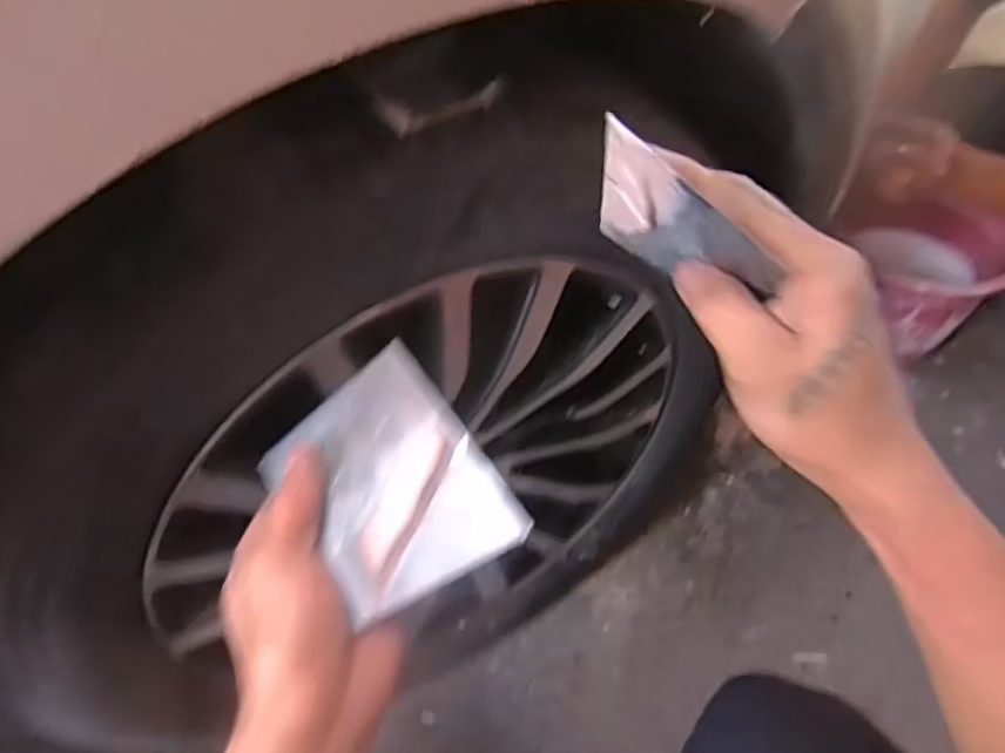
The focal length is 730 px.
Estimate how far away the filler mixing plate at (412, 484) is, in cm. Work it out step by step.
Edges: (331, 395), (460, 578)
Physical size: about 10.9 cm
Size in pixels = sqrt((460 - 331)^2 + (578 - 395)^2) = 224 px
Distance = focal length * physical size / size in pixels = 730 * 10.9 / 224 = 35.5 cm
